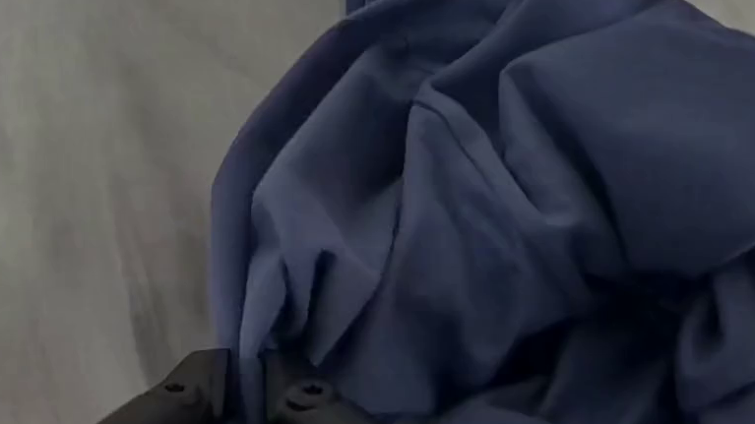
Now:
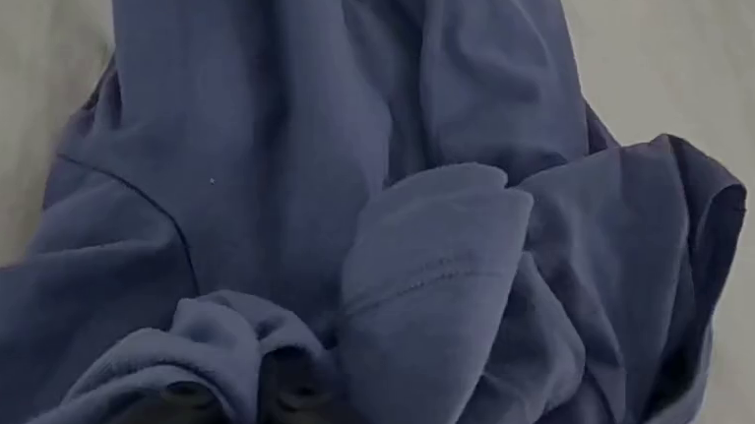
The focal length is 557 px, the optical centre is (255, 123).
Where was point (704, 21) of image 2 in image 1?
out of view
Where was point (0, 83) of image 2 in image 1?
out of view
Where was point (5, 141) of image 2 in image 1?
out of view
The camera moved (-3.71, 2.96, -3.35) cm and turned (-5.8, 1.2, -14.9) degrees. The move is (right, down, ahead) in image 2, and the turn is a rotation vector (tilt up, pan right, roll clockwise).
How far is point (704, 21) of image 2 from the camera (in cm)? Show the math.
Same point in image 1: out of view, so can't triangulate
Depth ≈ 38.3 cm
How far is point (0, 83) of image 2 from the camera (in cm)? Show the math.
Same point in image 1: out of view, so can't triangulate
Depth ≈ 16.9 cm
